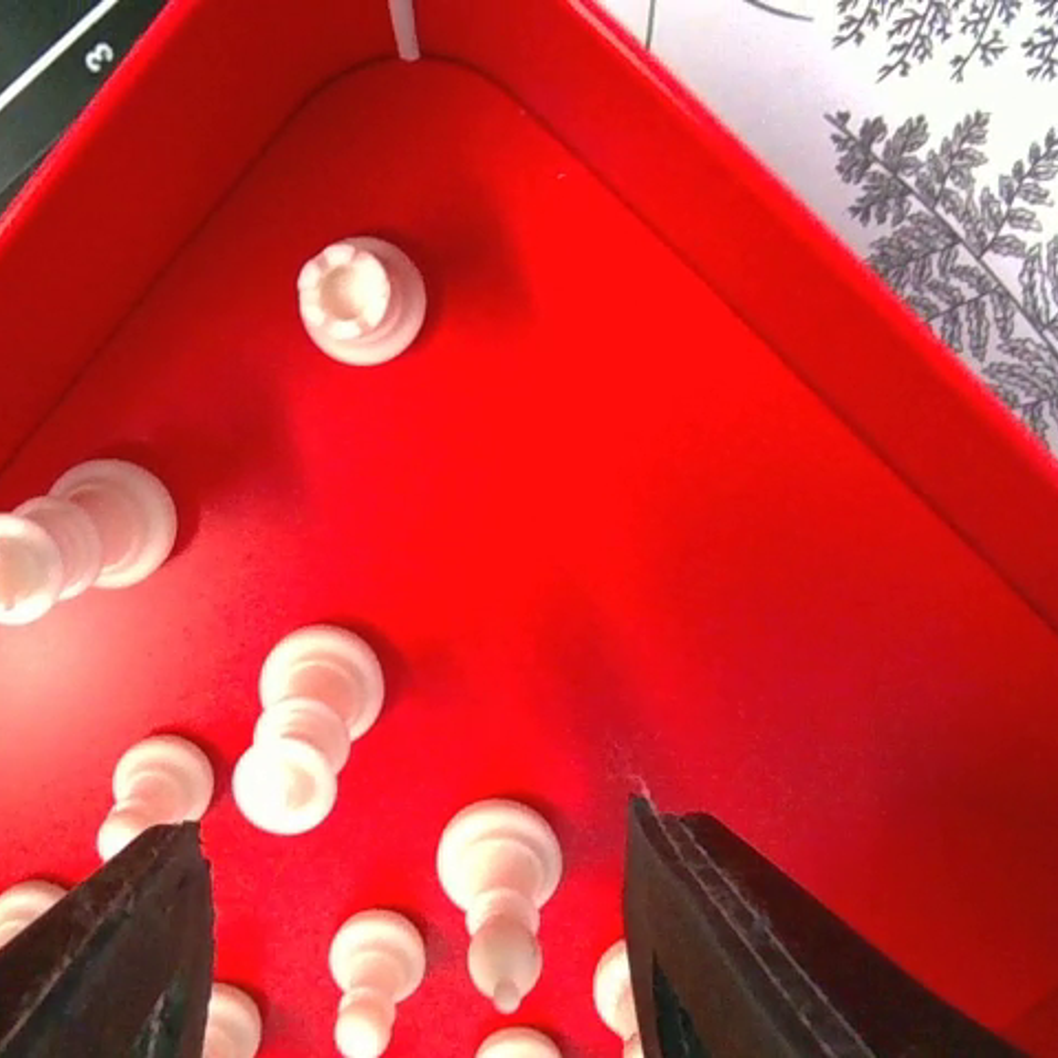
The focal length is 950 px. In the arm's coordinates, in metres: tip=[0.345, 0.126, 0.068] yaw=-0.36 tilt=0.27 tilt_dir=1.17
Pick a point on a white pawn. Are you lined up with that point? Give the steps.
White pawn: pixel (499, 847)
Spot straight below the gripper: (436, 692)
Offset right in the image ≈ 0.009 m
Offset up in the image ≈ -0.022 m
Image right, in the arm's axes = (cos(yaw), sin(yaw)) = (cos(-0.36), sin(-0.36)) = (0.936, -0.352)
Image up, in the arm's axes = (-sin(yaw), cos(yaw)) = (0.352, 0.936)
Move = offset right × image right + offset up × image up = 0.009 × (0.936, -0.352) + (-0.022) × (0.352, 0.936) = (0.001, -0.024) m
New position = tip + move = (0.345, 0.126) + (0.001, -0.024) = (0.346, 0.102) m
Distance to move = √(0.001² + (-0.024)²) = 0.024 m
Lined up (within 0.02 m)? 0.024 ≥ 0.02, so no
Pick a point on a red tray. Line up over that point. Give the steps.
Red tray: pixel (726, 574)
Spot straight below the gripper: (436, 692)
Offset right in the image ≈ 0.044 m
Offset up in the image ≈ 0.019 m
Image right, in the arm's axes = (cos(yaw), sin(yaw)) = (cos(-0.36), sin(-0.36)) = (0.936, -0.352)
Image up, in the arm's axes = (-sin(yaw), cos(yaw)) = (0.352, 0.936)
Move = offset right × image right + offset up × image up = 0.044 × (0.936, -0.352) + 0.019 × (0.352, 0.936) = (0.048, 0.002) m
New position = tip + move = (0.345, 0.126) + (0.048, 0.002) = (0.393, 0.128) m
Distance to move = √(0.048² + 0.002²) = 0.048 m
Lined up before moving (within 0.02 m)? 0.048 ≥ 0.02, so no
